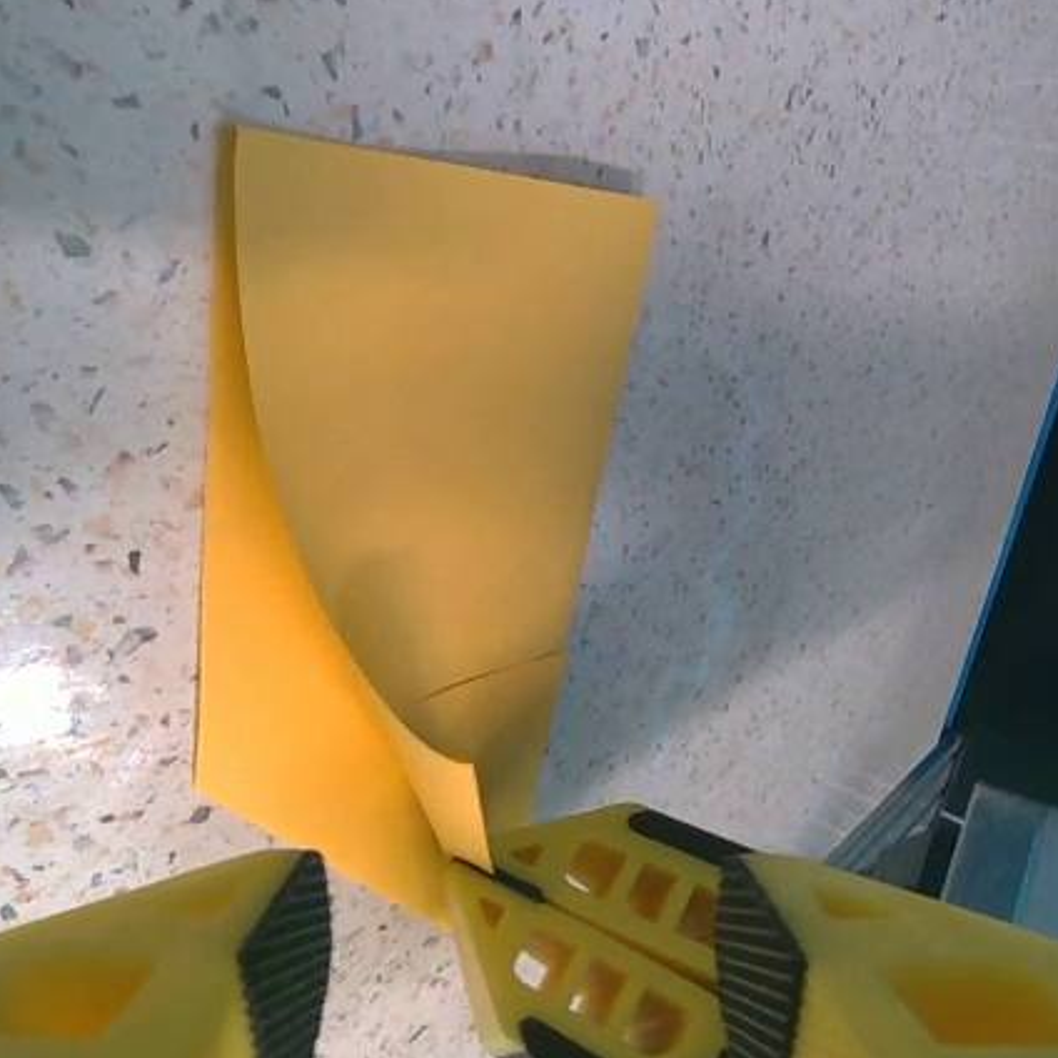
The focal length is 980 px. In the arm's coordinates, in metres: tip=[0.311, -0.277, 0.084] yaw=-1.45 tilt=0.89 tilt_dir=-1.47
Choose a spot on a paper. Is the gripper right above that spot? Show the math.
Paper: pixel (422, 345)
Spot straight below the gripper: (118, 634)
Error right in the picture ≈ 0.059 m
Error up in the picture ≈ 0.027 m
Picture right, in the arm's axes = (cos(yaw), sin(yaw)) = (cos(-1.45), sin(-1.45)) = (0.121, -0.993)
Picture up, in the arm's axes = (-sin(yaw), cos(yaw)) = (0.993, 0.121)
Move = error right × picture right + error up × picture up = 0.059 × (0.121, -0.993) + 0.027 × (0.993, 0.121) = (0.034, -0.055) m
Goal = tip + move = (0.311, -0.277) + (0.034, -0.055) = (0.345, -0.332) m
Length of the move = √(0.034² + (-0.055)²) = 0.065 m
Lined up (within 0.02 m)? 0.065 ≥ 0.02, so no
